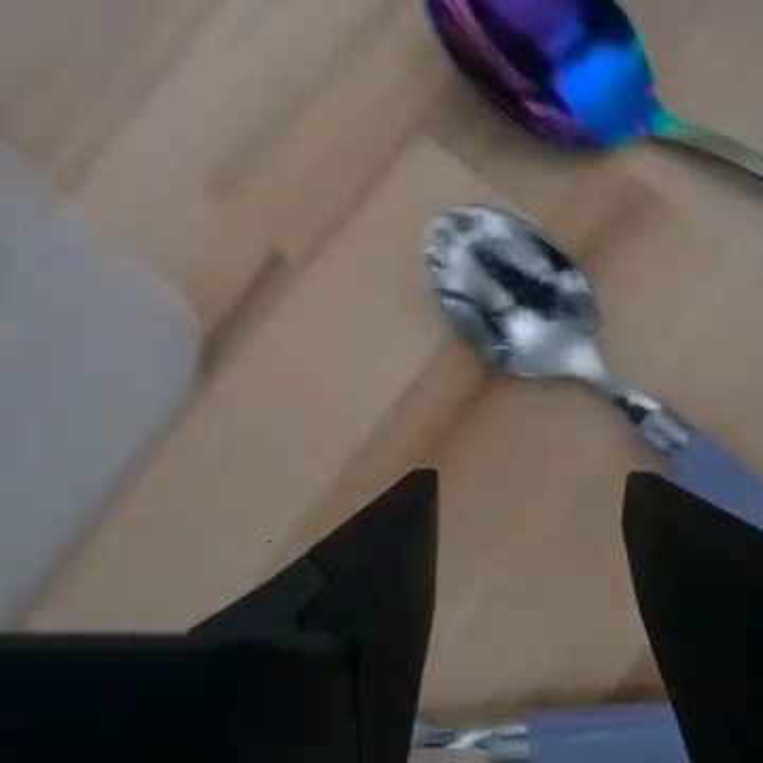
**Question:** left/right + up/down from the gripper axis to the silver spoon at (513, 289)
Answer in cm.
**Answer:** 0.2 cm to the left; 2.0 cm up

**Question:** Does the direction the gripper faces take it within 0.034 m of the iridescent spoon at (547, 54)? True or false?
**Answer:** false

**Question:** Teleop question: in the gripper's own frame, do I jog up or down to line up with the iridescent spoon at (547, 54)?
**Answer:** up

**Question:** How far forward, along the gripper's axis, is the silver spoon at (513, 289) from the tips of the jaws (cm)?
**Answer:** 7.2 cm

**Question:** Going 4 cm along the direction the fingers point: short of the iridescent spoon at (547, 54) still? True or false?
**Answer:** true

